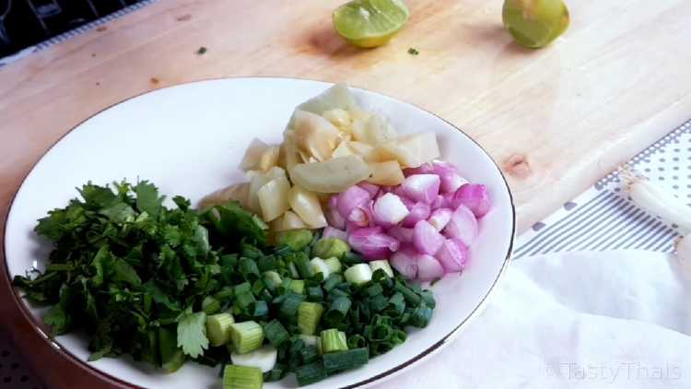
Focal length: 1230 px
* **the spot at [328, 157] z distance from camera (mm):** 578
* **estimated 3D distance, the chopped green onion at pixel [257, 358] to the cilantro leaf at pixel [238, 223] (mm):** 70
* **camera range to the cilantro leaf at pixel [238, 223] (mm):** 545
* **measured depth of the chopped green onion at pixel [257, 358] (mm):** 500
